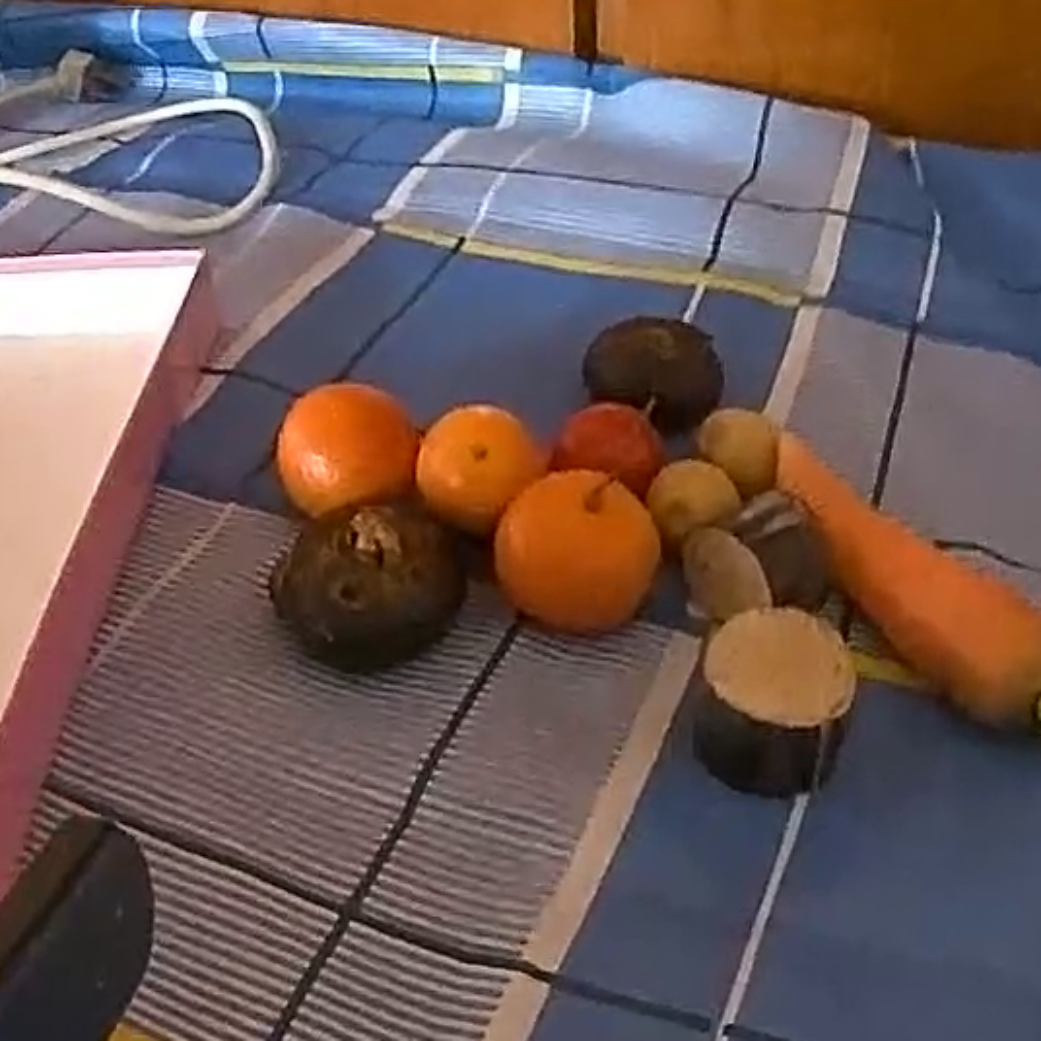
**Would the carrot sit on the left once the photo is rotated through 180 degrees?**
yes

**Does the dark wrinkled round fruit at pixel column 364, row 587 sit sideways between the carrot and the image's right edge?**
no

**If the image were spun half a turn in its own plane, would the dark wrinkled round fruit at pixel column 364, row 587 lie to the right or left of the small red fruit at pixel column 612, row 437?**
right

